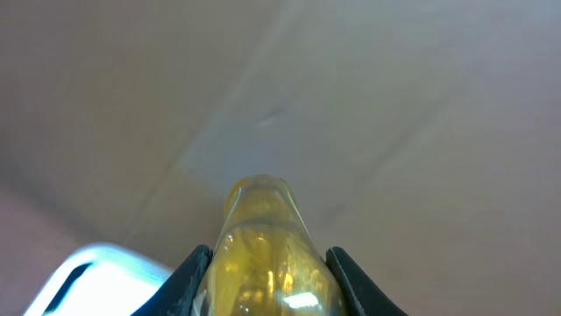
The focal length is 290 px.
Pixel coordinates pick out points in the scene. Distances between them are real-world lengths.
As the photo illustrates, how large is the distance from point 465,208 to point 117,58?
33.0 cm

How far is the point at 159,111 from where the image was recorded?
0.848 ft

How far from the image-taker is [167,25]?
0.238 meters

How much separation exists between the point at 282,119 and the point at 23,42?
256 millimetres

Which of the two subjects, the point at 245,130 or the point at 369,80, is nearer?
the point at 369,80

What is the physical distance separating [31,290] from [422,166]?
33.1 centimetres

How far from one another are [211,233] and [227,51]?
0.567ft

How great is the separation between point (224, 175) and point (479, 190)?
21.7 cm

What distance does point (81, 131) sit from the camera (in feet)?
0.913

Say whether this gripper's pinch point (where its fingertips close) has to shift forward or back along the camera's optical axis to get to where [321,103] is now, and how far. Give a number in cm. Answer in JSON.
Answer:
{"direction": "forward", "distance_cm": 13.7}

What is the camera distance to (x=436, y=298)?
26.6 centimetres

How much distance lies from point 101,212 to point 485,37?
0.375 meters

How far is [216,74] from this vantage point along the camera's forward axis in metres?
0.241

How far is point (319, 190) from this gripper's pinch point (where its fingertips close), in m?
0.161

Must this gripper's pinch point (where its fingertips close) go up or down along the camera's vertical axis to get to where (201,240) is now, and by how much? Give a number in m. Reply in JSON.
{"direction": "down", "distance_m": 0.050}

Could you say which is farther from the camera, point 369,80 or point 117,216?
point 117,216

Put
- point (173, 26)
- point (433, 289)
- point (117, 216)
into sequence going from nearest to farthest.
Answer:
point (173, 26) < point (433, 289) < point (117, 216)

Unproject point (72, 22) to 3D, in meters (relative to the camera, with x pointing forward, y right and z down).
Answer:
(0.252, -0.184, -0.120)

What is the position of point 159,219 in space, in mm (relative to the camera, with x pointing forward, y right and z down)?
(289, -120, 64)

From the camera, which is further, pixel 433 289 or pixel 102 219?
pixel 102 219

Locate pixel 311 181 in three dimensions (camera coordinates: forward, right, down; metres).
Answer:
(0.250, 0.030, 0.021)

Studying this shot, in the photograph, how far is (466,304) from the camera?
264 mm

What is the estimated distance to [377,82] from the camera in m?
0.221

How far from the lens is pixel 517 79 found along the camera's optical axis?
0.203 metres

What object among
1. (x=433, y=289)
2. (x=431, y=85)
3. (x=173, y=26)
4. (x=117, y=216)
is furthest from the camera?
(x=117, y=216)

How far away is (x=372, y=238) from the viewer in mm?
257

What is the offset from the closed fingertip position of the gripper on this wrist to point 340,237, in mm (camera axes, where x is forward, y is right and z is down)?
(166, 58, 39)
